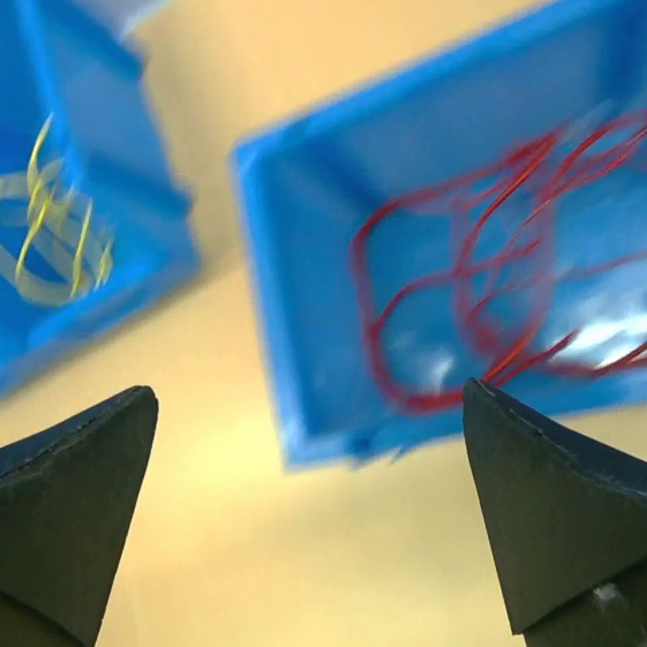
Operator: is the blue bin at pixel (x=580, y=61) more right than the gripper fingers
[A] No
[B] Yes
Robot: B
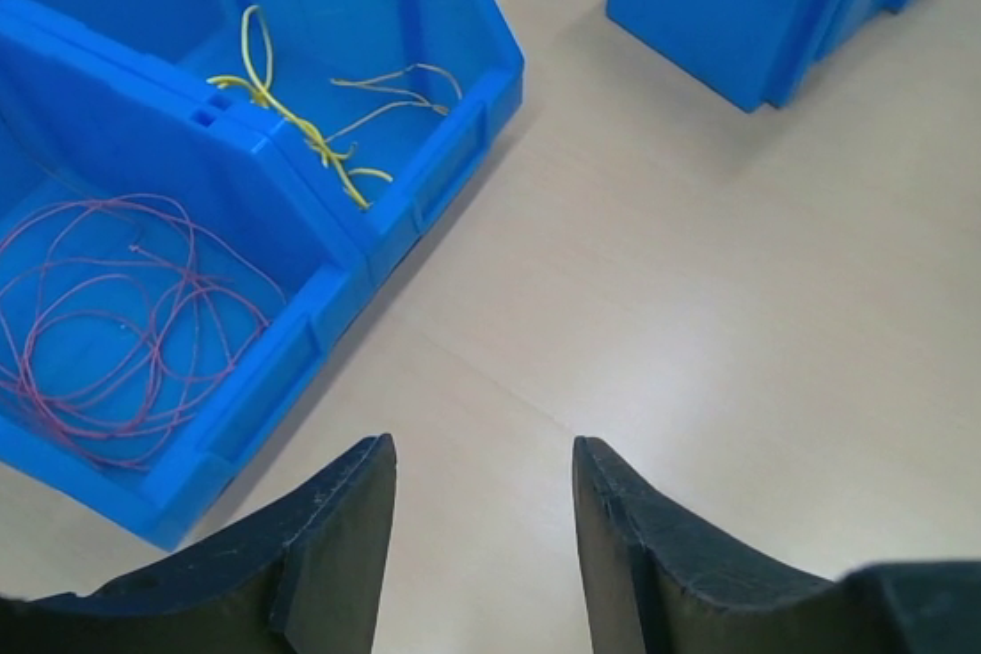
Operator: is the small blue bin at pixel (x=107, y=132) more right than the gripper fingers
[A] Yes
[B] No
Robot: B
